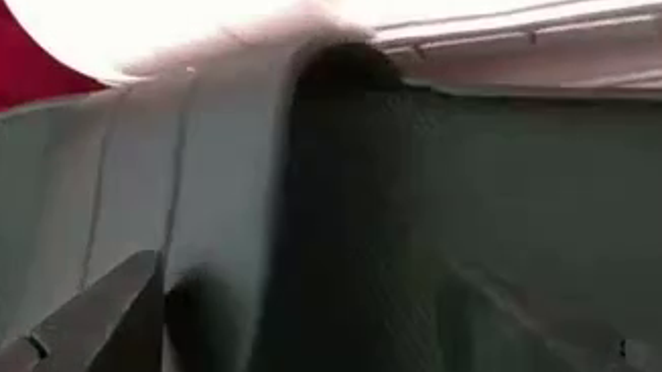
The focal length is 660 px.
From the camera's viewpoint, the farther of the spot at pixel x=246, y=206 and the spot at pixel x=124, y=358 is the spot at pixel x=246, y=206.
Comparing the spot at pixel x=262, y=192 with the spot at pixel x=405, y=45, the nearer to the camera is the spot at pixel x=262, y=192.
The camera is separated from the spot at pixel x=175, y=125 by 12.5 cm.
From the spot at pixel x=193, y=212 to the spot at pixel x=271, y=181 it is 1.8 cm.
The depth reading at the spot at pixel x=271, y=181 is 10.7 cm.
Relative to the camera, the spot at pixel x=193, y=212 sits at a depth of 11.6 cm.
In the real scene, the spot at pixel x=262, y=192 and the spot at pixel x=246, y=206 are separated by 0.4 cm, point to point.
